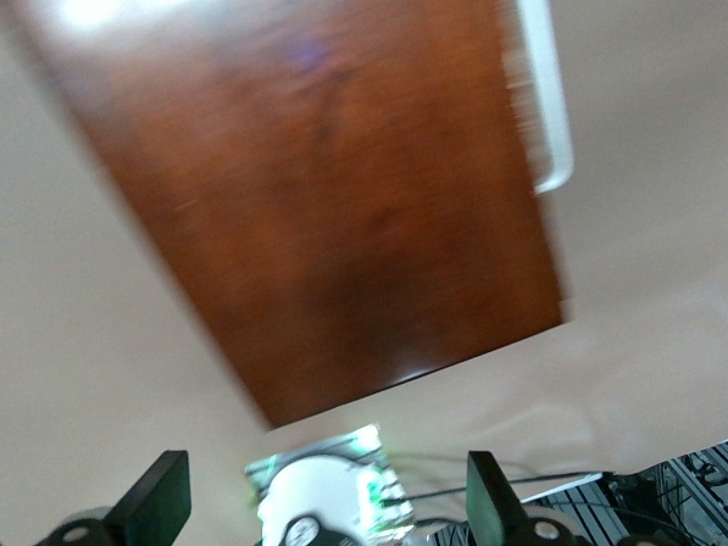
Seen from the camera, the spot at (655, 237) lies at a depth of 58.0 centimetres.
Comparing the spot at (515, 202) with the spot at (403, 54), the nearer to the camera is the spot at (403, 54).
The spot at (181, 307) and the spot at (515, 202) sit about 40.8 centimetres from each other.
Comparing the spot at (181, 307) and the spot at (234, 329), the more distant object is the spot at (181, 307).
The spot at (350, 511) has a depth from the camera of 61.4 centimetres.
Measured from the camera, the spot at (167, 172) is 28.4 centimetres away.
